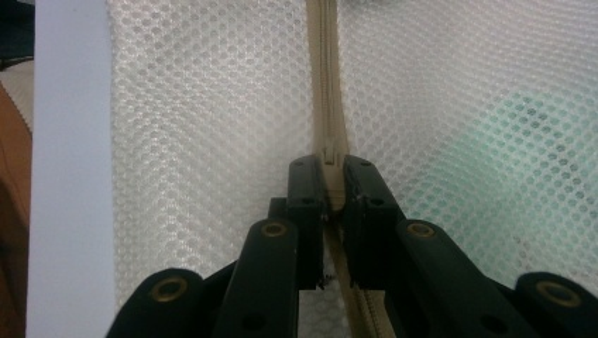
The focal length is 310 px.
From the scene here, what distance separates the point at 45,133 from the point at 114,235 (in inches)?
1.88

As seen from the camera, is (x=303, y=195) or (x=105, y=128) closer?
(x=303, y=195)

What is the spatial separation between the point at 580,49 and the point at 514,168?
0.06 metres

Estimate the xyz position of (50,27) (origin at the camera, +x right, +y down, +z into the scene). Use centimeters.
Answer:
(-10.0, -5.7, 12.3)

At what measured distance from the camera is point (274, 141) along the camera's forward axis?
12.0cm

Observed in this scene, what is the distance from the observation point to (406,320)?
0.06 metres

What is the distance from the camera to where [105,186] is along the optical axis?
0.11 meters

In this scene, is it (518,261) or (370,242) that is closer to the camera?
(370,242)

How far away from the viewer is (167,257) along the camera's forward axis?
0.10m

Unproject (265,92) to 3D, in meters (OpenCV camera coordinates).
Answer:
(-0.013, -0.030, 0.122)

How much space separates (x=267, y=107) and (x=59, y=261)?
0.305ft

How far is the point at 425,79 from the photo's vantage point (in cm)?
13.0

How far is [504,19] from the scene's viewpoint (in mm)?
138

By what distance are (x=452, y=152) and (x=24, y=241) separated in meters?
0.22

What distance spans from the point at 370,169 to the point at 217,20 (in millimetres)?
88

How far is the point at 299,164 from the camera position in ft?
0.31

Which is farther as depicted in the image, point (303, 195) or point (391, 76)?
point (391, 76)

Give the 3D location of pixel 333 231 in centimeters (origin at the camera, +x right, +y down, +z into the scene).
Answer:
(1.1, 1.9, 9.2)

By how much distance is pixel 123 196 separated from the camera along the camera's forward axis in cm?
11.2

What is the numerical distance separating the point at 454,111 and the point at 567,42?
0.06 meters

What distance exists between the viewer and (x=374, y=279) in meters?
0.08
